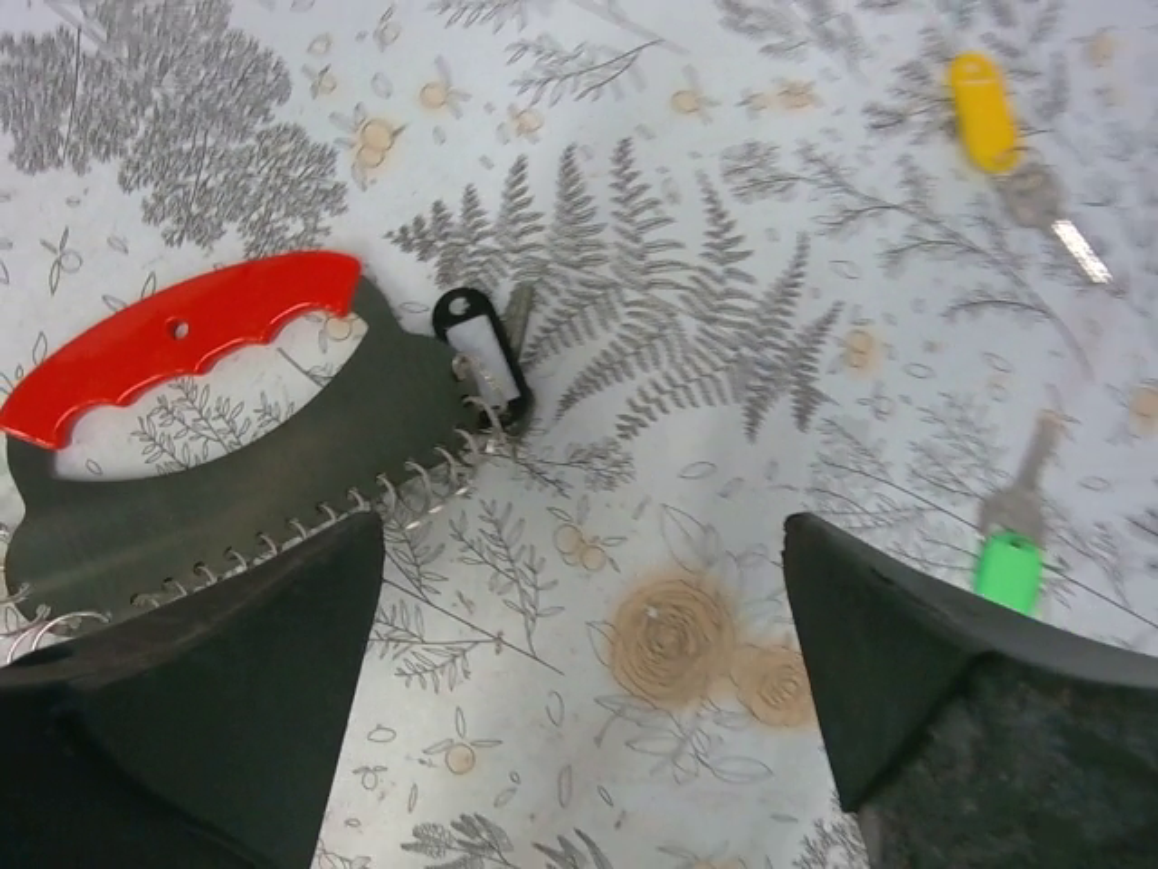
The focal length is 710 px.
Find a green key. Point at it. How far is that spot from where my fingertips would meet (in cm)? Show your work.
Where the fingertips would meet: at (582, 531), depth: about 14.9 cm
Green key: at (1006, 578), depth: about 24.6 cm
Forward = object depth - fingertip depth = 24.6 - 14.9 = 9.7 cm
Right of the fingertips: about 14.8 cm
Down from the fingertips: about 2.9 cm
Distance = sqrt(forward^2 + right^2 + down^2) = sqrt(9.7^2 + 14.8^2 + 2.9^2) = 17.9 cm
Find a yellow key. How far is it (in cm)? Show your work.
Position in the image: (987, 125)
Edges: (965, 55), (1001, 171)
Size in the image = sqrt((1001 - 965)^2 + (171 - 55)^2) = 121 px
True size: about 4.7 cm
Depth = focal length * true size / size in the image = 710 * 4.7 / 121 = 27.6 cm
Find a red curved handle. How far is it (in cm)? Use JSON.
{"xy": [178, 330], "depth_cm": 22.3}
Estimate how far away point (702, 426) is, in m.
0.24
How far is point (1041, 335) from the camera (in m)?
0.26
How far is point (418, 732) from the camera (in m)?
0.22
